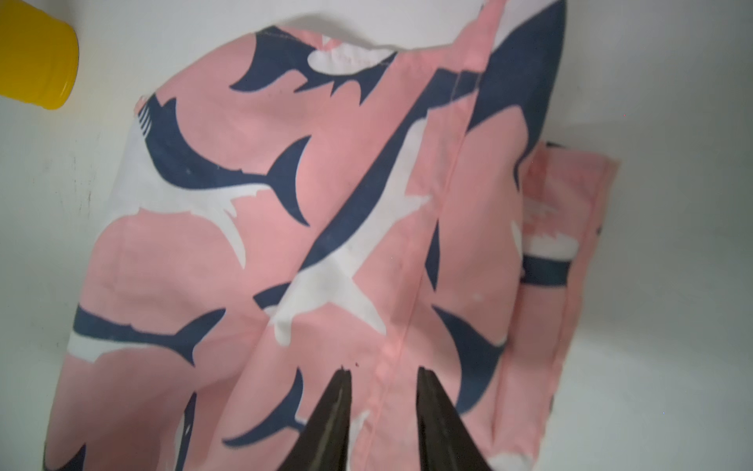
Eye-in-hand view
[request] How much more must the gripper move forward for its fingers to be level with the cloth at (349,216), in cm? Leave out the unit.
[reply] 6.4
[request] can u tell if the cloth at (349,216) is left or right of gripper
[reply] left
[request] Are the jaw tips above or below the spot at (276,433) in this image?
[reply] above
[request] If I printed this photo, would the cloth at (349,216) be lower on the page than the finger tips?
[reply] no
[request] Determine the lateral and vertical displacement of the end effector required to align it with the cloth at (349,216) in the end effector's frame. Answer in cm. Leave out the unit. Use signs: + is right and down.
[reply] (-1.5, -3.4)
